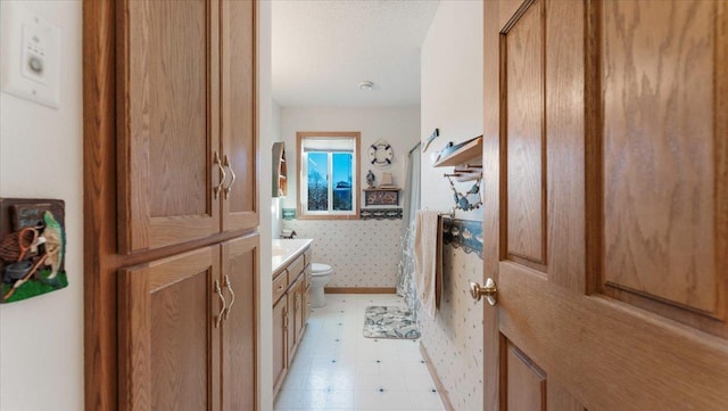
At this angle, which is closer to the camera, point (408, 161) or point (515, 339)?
point (515, 339)

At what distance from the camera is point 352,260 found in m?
4.28

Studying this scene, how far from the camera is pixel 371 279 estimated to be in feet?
14.0

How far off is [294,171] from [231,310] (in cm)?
345

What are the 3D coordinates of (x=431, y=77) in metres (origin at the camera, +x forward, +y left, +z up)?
(2.34, -0.50, 0.94)

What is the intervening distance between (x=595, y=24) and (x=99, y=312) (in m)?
0.96

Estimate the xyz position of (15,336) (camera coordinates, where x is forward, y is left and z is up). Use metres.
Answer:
(0.40, 0.45, -0.17)

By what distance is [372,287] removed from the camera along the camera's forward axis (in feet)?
14.0

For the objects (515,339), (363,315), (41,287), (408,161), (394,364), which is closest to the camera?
(41,287)

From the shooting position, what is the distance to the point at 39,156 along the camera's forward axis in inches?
17.3

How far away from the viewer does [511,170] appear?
2.72 feet

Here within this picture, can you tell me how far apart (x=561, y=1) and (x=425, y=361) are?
243 cm

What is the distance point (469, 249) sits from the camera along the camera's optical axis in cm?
155

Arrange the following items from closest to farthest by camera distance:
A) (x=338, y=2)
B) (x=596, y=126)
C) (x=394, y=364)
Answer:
(x=596, y=126), (x=338, y=2), (x=394, y=364)

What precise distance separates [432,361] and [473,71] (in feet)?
6.32

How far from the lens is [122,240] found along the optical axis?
1.73ft

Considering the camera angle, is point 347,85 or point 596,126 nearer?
point 596,126

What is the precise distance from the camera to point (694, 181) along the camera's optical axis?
399mm

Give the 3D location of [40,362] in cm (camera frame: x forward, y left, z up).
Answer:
(44, 45, -22)

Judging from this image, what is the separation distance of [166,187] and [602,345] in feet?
2.81

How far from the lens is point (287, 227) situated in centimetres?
428

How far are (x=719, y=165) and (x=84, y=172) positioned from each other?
2.86 feet

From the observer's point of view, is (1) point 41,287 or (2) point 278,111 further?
(2) point 278,111
